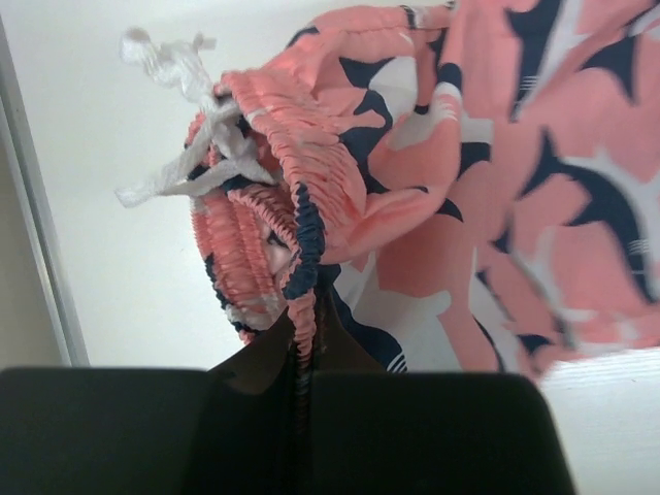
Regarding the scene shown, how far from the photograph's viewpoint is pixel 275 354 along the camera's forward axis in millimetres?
86

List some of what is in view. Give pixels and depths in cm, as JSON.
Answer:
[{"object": "white drawstring", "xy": [219, 130], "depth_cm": 13.2}, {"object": "waistband", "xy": [299, 248], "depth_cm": 11.0}]

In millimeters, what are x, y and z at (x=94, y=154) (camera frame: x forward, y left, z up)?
(375, 220, 91)

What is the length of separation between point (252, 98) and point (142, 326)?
0.328m

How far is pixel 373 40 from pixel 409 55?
0.082 ft

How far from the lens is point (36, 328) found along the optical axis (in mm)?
403

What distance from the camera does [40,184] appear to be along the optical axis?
0.386m

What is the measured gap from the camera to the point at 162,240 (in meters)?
0.379

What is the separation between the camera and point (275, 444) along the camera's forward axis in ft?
0.187

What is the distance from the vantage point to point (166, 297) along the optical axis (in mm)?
385

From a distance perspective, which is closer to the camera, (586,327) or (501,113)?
(501,113)

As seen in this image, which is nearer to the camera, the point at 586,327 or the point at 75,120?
the point at 586,327

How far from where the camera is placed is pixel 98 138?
1.222 ft

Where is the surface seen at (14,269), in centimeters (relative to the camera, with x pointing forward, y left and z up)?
(39.7, 31.2, -1.8)

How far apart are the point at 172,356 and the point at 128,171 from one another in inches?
7.09

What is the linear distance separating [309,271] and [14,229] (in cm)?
42.4

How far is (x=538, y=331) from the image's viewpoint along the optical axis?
1.107 feet

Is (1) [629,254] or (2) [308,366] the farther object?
(1) [629,254]
